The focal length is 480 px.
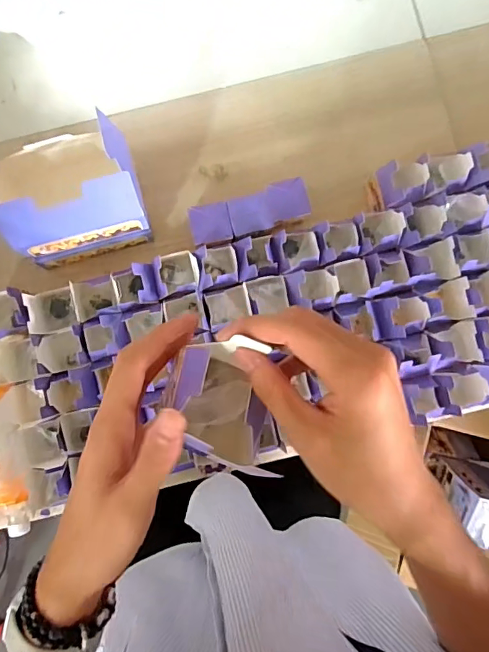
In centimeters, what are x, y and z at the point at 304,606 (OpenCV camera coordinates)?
(4.6, 23.4, 41.8)

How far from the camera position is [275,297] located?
720 mm

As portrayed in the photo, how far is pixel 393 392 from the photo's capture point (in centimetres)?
25.5

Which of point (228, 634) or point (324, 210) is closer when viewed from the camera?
point (228, 634)

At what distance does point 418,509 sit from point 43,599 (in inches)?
8.41

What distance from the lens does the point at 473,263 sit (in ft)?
2.34

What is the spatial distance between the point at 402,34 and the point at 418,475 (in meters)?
0.81

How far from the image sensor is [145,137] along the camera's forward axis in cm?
74.5

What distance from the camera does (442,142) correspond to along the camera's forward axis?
0.79 m

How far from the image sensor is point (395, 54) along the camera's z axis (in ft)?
2.65

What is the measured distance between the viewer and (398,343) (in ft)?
2.30

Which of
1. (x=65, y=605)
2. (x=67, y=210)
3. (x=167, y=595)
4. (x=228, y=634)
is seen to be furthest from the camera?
(x=67, y=210)

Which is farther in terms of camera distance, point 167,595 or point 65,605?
point 167,595

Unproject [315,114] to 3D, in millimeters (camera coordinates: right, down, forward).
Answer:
(109, -350, 798)

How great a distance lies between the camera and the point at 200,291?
684 mm

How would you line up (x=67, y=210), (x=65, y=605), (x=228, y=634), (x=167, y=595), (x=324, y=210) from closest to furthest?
(x=65, y=605), (x=228, y=634), (x=167, y=595), (x=67, y=210), (x=324, y=210)

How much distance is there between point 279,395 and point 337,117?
67.3 cm

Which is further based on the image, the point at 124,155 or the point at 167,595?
the point at 124,155

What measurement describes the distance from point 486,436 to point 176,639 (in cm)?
113.0

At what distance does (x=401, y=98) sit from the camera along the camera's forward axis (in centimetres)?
80.2

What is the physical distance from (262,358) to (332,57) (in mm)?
751

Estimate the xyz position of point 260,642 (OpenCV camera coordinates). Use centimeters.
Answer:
(0.8, 22.4, 35.1)

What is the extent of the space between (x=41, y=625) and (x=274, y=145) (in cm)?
72.2
